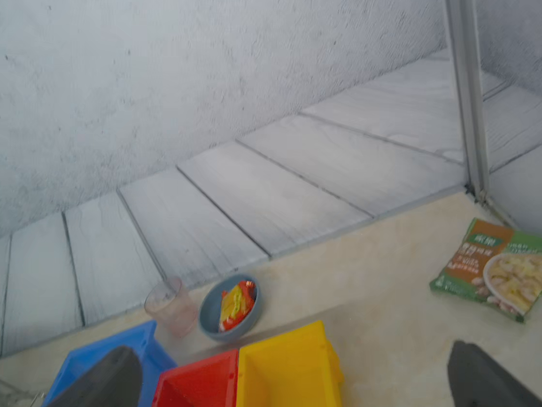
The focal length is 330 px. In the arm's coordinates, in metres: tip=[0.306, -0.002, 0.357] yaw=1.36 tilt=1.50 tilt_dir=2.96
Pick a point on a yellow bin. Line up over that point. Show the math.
Yellow bin: at (289, 384)
Where the gripper would land: below the image
Gap right in the image: about -0.148 m
Gap up in the image: about 0.181 m
Image right, in the arm's axes = (cos(yaw), sin(yaw)) = (cos(1.36), sin(1.36)) = (0.209, 0.978)
Image up, in the arm's axes = (-sin(yaw), cos(yaw)) = (-0.978, 0.209)
Move = gap right * image right + gap up * image up = -0.148 * (0.209, 0.978) + 0.181 * (-0.978, 0.209) = (-0.208, -0.107) m
Goal = tip + move = (0.306, -0.002) + (-0.208, -0.107) = (0.098, -0.109) m
Length of the move = sqrt((-0.208)^2 + (-0.107)^2) = 0.234 m
Already lined up (within 0.02 m)? 0.234 >= 0.02, so no
